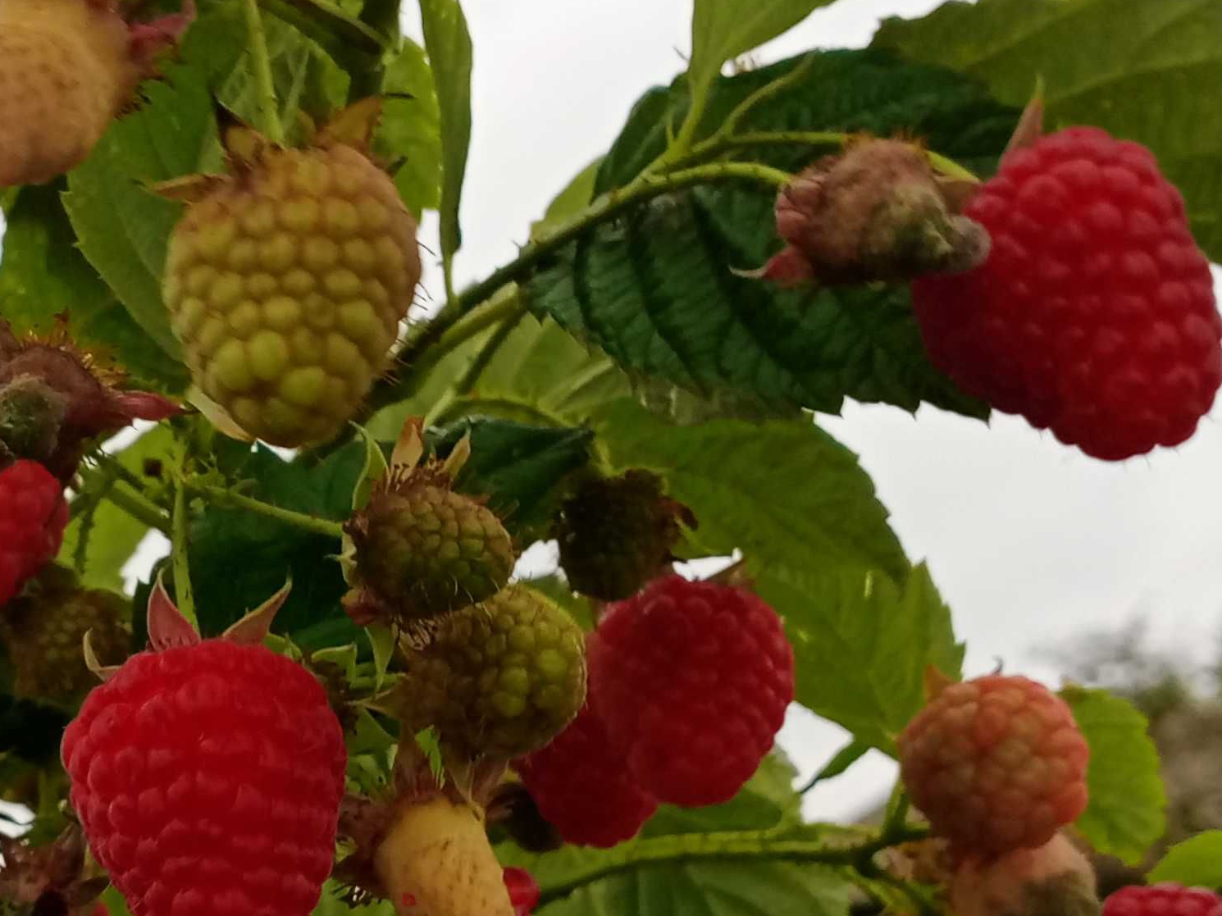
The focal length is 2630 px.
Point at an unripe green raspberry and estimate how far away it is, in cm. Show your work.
Pixel: (293, 283)
Opposite edges: (266, 437), (353, 105)
Size in the image = sqrt((353 - 266)**2 + (437 - 105)**2) = 343 px
True size ~ 1.8 cm
Depth = focal length * true size / size in the image = 2630 * 1.8 / 343 = 13.8 cm
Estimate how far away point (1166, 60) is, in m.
0.166
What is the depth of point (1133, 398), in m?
0.143
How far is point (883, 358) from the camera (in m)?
0.154
